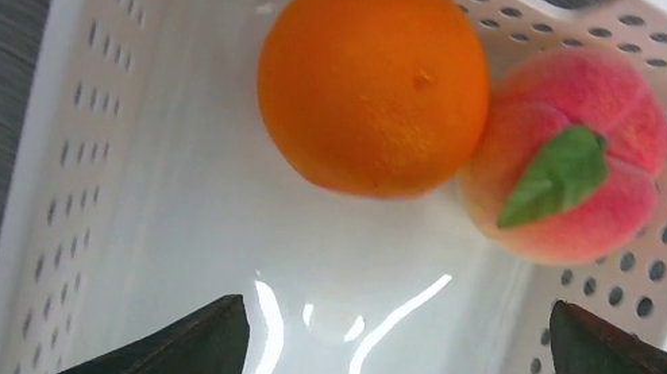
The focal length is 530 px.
Q: If the peach and the orange located at (373, 72) swapped places, which way would the peach have to move across the image, right or left?
A: left
Q: Would nudging the orange located at (373, 72) rightward in the camera's view give it more room from the peach?
A: no
Q: Is the white basket located at (157, 203) more or less of a hazard to an arm working on the right side of the view than to one on the left?
A: less
